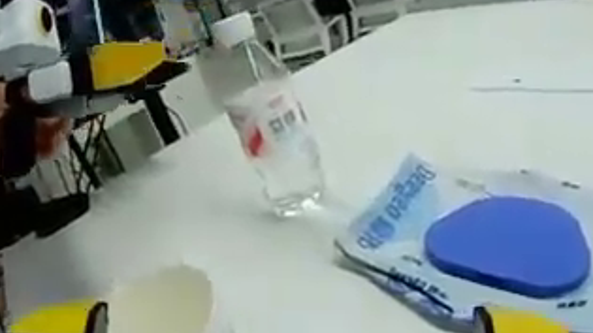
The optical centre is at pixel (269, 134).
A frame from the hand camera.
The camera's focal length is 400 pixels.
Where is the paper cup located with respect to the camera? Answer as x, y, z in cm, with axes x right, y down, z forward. -5.1, 8.8, 17.6
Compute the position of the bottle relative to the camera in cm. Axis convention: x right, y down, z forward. -2.7, -4.2, 30.2
